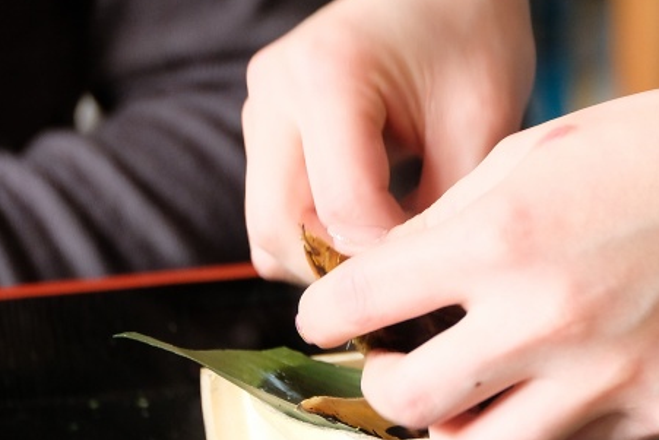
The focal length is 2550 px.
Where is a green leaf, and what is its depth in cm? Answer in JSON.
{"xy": [275, 376], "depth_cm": 73.3}
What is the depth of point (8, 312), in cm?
84.4
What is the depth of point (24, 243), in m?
0.998
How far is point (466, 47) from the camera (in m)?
0.828
